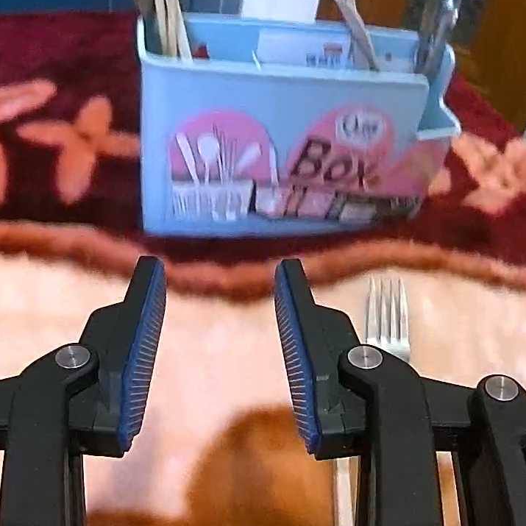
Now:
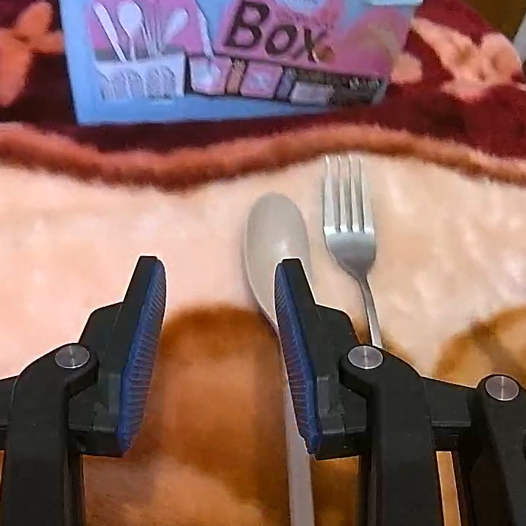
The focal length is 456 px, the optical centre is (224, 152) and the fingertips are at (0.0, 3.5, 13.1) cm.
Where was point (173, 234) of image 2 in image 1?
[239, 342]
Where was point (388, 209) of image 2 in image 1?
[420, 320]
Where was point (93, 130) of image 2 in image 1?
[163, 241]
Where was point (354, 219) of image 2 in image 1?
[393, 331]
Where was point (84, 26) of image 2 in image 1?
[164, 151]
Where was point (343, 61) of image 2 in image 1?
[388, 186]
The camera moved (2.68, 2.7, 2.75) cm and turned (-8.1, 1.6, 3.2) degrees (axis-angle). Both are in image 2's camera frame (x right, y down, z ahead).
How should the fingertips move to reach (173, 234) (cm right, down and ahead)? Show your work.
Match in image 1: (239, 342)
Lens distortion: large, but it has little effect on this depth
Without the rotation = (239, 342) rotated by (8.1, -1.6, -3.2) degrees = (234, 269)
Disparity in x = 234 − 173 = 61 px
Pixels from centre = 234 − 224 = 10 px
Depth = (focal length × move right − pixels from centre × move ahead) ÷ disparity = (456 × 2.68 − 10 × 2.75) ÷ 61 = (1222.08 − 27.5) ÷ 61 = 1194.58 ÷ 61 = 19.6 cm
Right of the camera = (x − centre x) × depth ÷ focal length = (173 − 224) × 19.6 ÷ 456 = -2.2 cm
Down from the camera = (y − centre y) × depth ÷ focal length = (234 − 152) × 19.6 ÷ 456 = 3.5 cm
Offset = (right, down, depth) − fingertips = (-2.2, 3.5, 19.6) − (0.0, 3.5, 13.1) = (-2.2, 0.0, 6.5) cm
Between the fingers? no
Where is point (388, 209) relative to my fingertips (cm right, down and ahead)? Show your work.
Match in image 1: (420, 320)
Lens distortion: too large to triangulate
Depth ≈ 20.7 cm
Right of the camera ≈ 7.9 cm
Down from the camera ≈ 2.7 cm
Offset = (right, down, depth) − fingertips = (7.9, 2.7, 20.7) − (0.0, 3.5, 13.1) = (7.9, -0.8, 7.6) cm
Between the fingers? no
